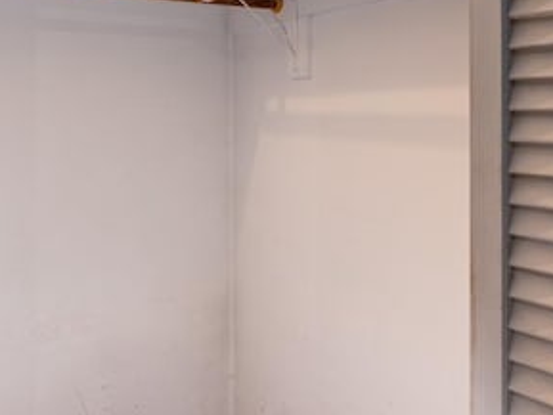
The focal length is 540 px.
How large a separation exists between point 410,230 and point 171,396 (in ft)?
3.89

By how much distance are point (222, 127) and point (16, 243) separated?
89 centimetres

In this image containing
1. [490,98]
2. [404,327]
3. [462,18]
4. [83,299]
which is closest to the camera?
[490,98]

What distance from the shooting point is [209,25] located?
204cm

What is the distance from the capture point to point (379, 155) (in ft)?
5.22

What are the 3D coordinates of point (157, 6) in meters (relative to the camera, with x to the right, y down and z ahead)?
(-0.44, -0.73, 1.90)

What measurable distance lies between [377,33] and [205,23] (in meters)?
0.76

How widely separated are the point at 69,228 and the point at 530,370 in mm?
1510

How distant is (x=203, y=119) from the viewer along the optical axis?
2.08 metres

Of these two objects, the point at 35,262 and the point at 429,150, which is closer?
the point at 429,150

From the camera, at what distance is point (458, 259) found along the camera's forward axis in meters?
1.43

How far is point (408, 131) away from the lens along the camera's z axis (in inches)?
59.1

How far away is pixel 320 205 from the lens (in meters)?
1.81

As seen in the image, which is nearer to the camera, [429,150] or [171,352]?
[429,150]

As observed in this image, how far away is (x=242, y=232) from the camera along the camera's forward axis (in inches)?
85.5

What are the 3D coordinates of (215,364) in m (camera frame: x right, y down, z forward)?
(-0.26, 0.63, 2.25)

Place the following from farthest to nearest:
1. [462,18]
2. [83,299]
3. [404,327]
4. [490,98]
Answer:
[83,299] → [404,327] → [462,18] → [490,98]

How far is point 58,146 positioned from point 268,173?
75cm

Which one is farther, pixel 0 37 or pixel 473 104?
pixel 0 37

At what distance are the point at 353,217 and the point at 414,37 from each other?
0.55 meters

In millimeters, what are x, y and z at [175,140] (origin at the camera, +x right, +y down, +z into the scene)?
(-392, -257, 2019)

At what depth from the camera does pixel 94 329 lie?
1.91 m

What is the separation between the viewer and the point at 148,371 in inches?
81.1
